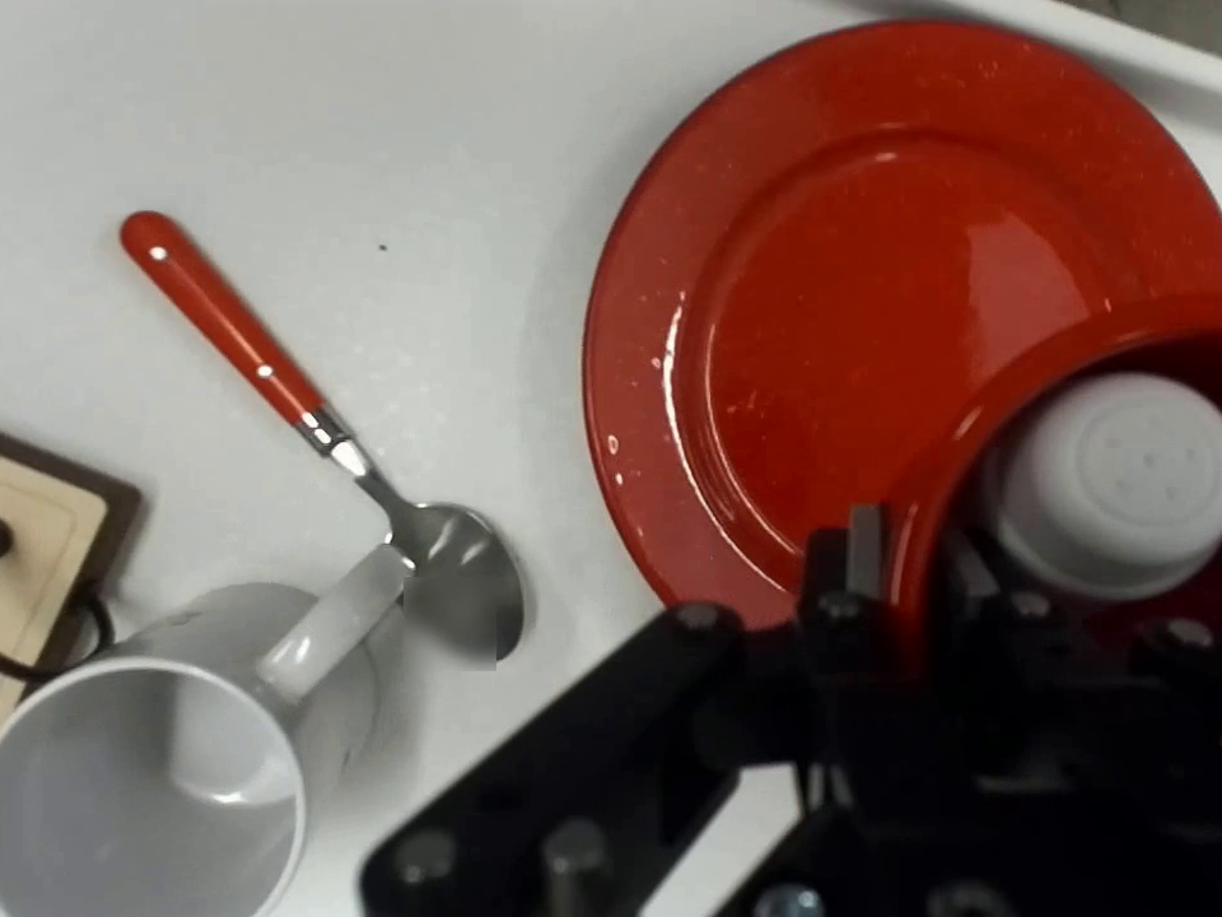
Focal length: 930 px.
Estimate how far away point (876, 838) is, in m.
0.085
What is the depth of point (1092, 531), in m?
0.144
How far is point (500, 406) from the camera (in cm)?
34.9
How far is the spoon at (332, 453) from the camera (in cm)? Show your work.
Actual size ≈ 19.0 cm
Edges: (121, 241), (518, 639)
Size in pixels = √((518 - 121)² + (639 - 241)²) = 562 px
Depth = focal length · actual size / size in pixels = 930 · 19.0 / 562 = 31.4 cm
